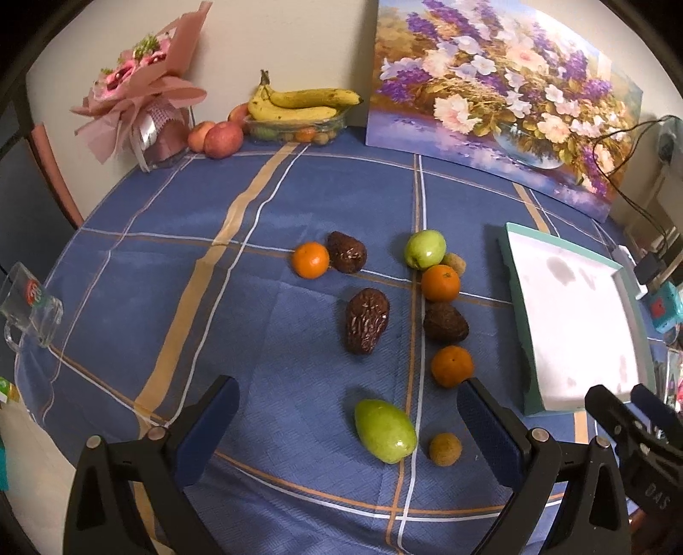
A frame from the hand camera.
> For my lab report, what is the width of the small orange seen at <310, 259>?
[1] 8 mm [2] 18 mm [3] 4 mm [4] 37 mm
4
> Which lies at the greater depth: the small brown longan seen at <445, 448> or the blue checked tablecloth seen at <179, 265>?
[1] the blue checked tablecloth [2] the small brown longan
1
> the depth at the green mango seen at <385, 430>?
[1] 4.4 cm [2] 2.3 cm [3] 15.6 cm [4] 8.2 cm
3
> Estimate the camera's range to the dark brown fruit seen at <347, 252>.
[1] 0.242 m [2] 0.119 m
1
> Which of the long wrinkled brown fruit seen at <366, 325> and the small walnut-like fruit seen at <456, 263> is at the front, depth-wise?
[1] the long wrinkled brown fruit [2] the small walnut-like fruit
1
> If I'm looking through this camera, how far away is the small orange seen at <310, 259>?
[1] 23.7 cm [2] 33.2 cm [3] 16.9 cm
1
